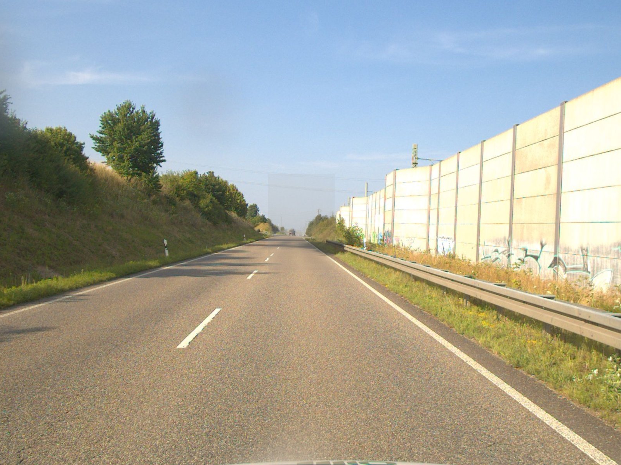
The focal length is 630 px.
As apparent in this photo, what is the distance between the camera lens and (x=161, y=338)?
9128 mm

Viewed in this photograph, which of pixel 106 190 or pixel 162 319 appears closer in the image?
pixel 162 319

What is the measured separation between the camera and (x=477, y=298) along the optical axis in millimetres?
10992

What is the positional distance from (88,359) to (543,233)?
19646mm

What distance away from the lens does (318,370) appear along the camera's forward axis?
7.08 metres

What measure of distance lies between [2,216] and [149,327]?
640 inches

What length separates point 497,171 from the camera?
29.4 m

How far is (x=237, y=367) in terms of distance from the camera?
7.17 metres

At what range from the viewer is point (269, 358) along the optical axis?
302 inches

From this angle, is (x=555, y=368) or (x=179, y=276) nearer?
(x=555, y=368)

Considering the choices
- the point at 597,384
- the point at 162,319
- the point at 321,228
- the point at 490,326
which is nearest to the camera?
the point at 597,384

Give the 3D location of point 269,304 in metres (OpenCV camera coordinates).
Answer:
(-0.88, 1.50, 13.65)

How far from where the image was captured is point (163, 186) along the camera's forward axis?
73.4m

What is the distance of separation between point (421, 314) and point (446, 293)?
2629 mm

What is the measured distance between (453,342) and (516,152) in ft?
64.0

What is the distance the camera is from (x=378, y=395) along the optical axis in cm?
600

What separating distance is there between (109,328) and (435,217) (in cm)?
3496

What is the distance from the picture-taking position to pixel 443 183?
134 feet

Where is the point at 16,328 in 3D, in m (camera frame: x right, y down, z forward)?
(-4.64, 1.45, 9.92)

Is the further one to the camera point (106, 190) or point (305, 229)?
point (106, 190)

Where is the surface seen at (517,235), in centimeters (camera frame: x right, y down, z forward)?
(870, 13, 2624)

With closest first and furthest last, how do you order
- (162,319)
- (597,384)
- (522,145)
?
1. (597,384)
2. (162,319)
3. (522,145)

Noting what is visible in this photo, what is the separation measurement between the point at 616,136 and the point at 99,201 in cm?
3038
